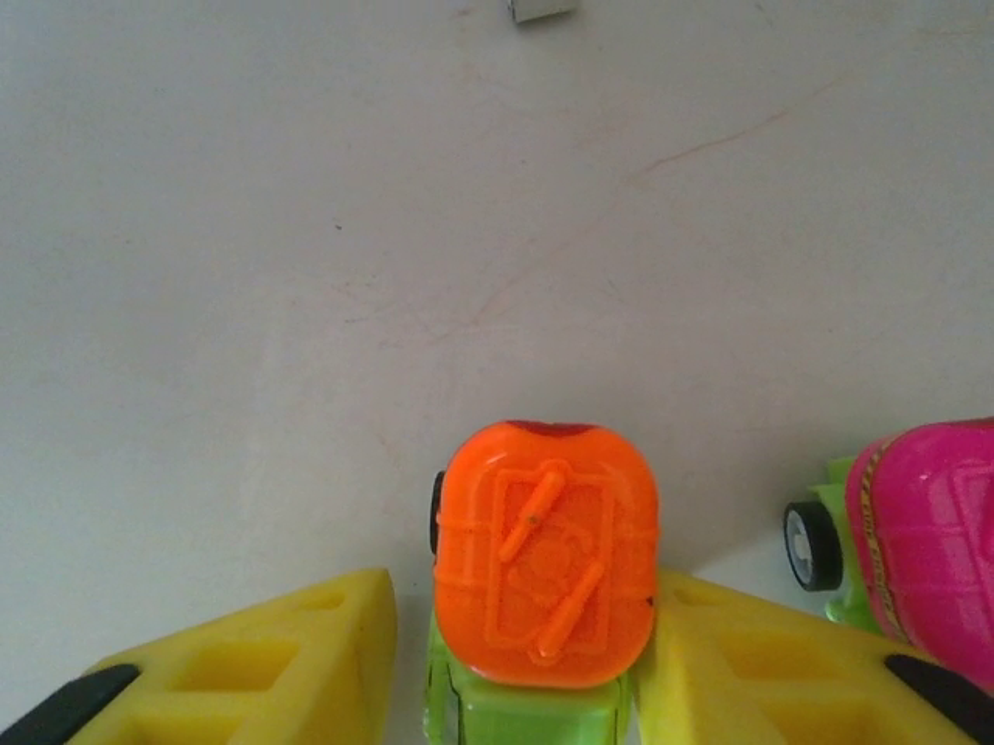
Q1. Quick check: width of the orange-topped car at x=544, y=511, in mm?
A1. 24 mm

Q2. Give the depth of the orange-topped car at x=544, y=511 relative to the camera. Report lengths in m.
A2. 0.066 m

